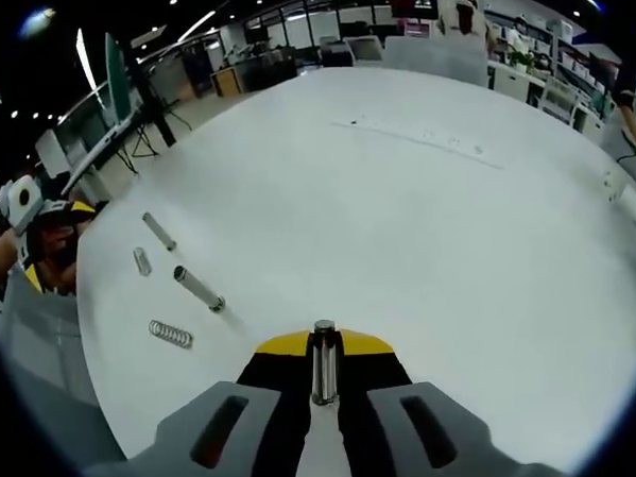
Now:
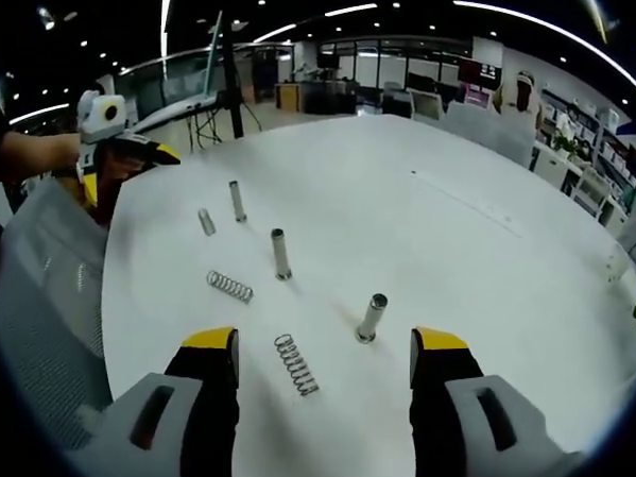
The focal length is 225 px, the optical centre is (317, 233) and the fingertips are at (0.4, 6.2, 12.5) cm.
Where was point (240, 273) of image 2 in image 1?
[178, 315]
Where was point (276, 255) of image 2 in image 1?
[193, 292]
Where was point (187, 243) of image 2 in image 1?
[131, 292]
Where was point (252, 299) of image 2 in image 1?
[193, 342]
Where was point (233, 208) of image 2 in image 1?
[159, 239]
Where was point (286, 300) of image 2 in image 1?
[223, 334]
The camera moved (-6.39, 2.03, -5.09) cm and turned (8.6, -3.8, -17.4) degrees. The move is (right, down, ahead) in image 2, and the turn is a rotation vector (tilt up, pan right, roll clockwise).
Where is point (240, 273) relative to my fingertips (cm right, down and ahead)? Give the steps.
Same point in image 1: (178, 315)
Lens distortion: too large to triangulate
Estimated depth ≈ 23.0 cm
Right of the camera ≈ -8.3 cm
Down from the camera ≈ 4.4 cm
From the fingertips = (right, down, depth) - fingertips = (-8.3, 4.4, 23.0) - (0.4, 6.2, 12.5) = (-8.7, -1.8, 10.5) cm
Between the fingers? no
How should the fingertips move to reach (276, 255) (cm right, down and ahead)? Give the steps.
Same point in image 1: (193, 292)
Lens distortion: too large to triangulate
Estimated depth ≈ 20.6 cm
Right of the camera = (x - centre x) · depth / focal length = (276 - 317) · 20.6 / 225 = -3.8 cm
Down from the camera = (y - centre y) · depth / focal length = (255 - 233) · 20.6 / 225 = 2.0 cm
From the fingertips = (right, down, depth) - fingertips = (-3.8, 2.0, 20.6) - (0.4, 6.2, 12.5) = (-4.2, -4.2, 8.1) cm
Between the fingers? no
